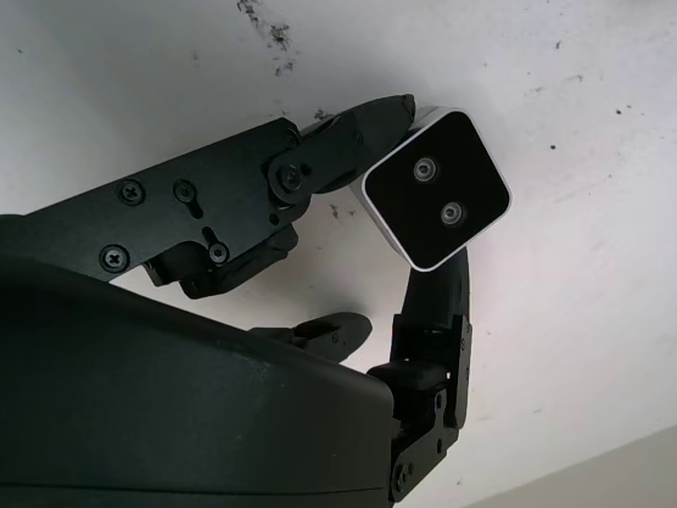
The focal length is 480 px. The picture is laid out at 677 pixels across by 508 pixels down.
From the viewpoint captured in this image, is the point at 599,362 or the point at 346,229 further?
the point at 599,362

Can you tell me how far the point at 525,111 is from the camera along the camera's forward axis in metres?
0.188

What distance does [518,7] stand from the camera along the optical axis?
0.160 m

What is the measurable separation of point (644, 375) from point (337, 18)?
1.284 ft

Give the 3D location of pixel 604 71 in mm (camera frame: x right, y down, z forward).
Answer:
(104, -71, 183)

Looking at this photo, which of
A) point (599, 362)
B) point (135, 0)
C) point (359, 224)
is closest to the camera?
point (135, 0)

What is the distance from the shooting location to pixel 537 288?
272 millimetres

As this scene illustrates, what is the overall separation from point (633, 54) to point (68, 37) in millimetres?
196

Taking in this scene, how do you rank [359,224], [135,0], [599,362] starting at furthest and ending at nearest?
1. [599,362]
2. [359,224]
3. [135,0]

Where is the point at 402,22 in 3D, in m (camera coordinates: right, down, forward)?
(0.021, -0.075, 0.156)

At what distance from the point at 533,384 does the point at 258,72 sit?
30.6 centimetres

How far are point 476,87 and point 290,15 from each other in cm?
7.3

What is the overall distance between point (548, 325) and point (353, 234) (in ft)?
0.544

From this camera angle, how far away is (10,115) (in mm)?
151

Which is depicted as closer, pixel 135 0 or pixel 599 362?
pixel 135 0

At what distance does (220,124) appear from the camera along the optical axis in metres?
0.167

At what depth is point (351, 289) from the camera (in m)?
0.236

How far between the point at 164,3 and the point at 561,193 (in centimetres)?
18.3

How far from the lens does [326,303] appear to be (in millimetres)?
239

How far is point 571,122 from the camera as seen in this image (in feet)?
0.645

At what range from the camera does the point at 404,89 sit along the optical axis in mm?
172

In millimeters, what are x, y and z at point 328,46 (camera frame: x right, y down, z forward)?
(-3, -67, 156)
